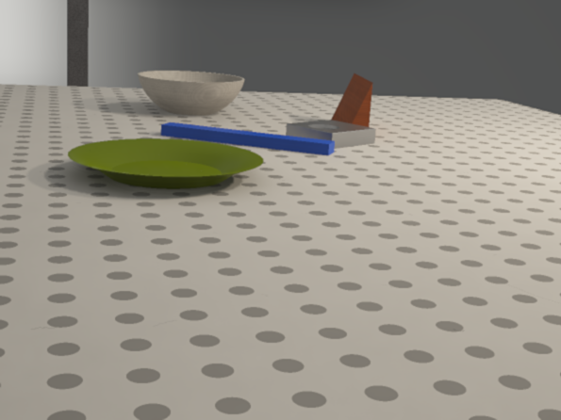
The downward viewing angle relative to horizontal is 15 degrees.
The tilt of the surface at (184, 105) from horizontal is 44 degrees.
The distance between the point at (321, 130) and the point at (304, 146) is 5.6 cm.
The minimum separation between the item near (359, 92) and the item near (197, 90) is 13.5 cm.
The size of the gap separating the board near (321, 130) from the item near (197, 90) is 15.3 cm.
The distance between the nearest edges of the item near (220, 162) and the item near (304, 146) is 10.3 cm.
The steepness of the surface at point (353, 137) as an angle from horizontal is 90 degrees.
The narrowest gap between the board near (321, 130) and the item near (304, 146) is 1.9 cm.
